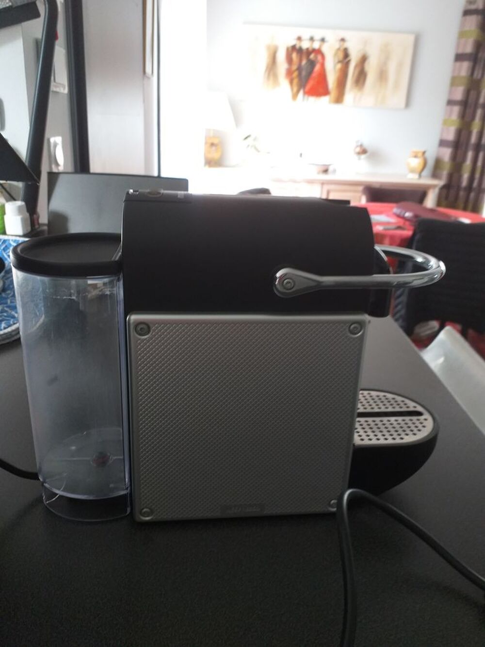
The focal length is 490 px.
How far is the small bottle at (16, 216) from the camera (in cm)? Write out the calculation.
Opposite edges: (17, 200), (18, 236)
Real span ≈ 7.4 cm
Span in the image = √((18 − 17)² + (236 − 200)²) = 36 px
Depth = focal length × real span / span in the image = 490 × 7.4 / 36 = 100.7 cm
